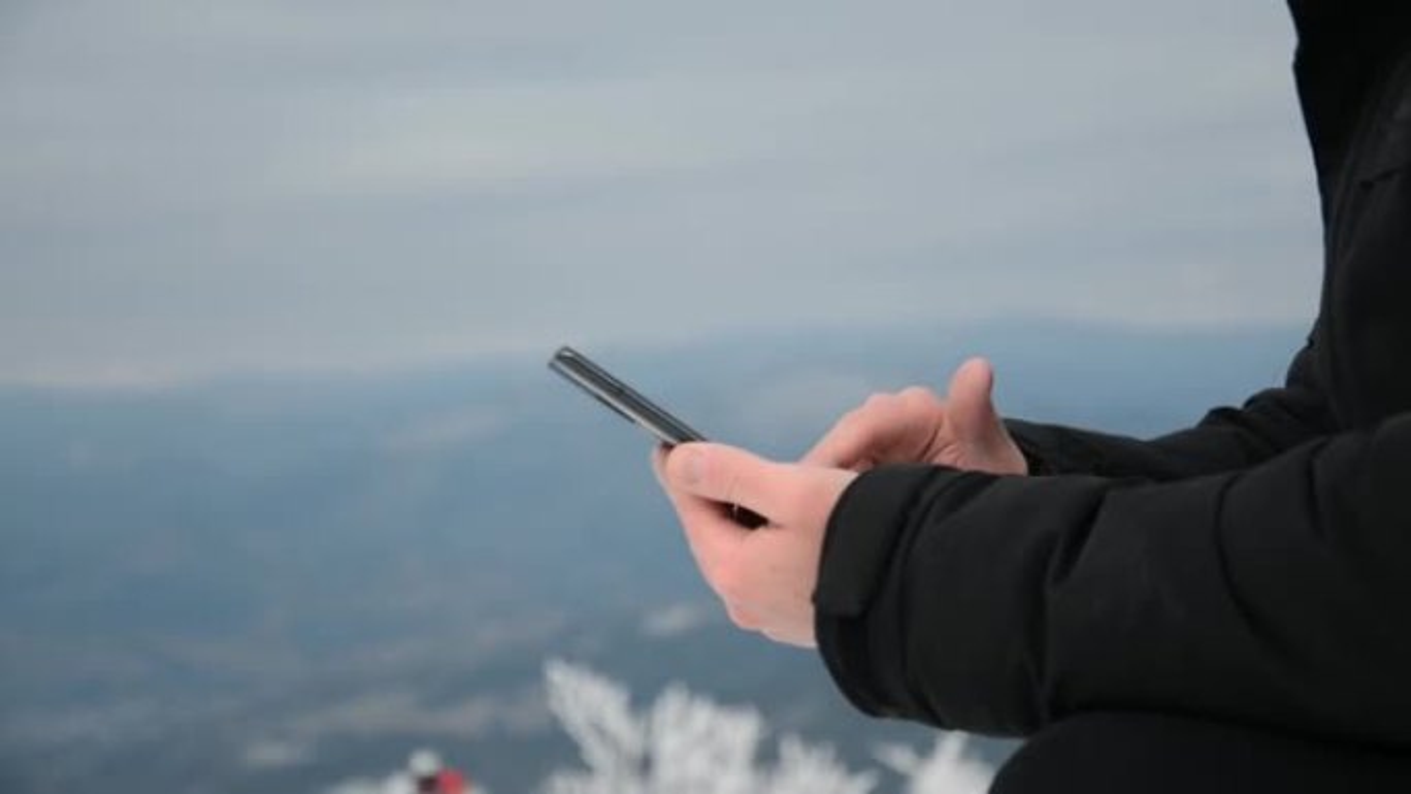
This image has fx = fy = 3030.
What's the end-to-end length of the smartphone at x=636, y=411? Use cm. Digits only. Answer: 15
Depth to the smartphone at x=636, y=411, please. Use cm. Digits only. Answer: 168
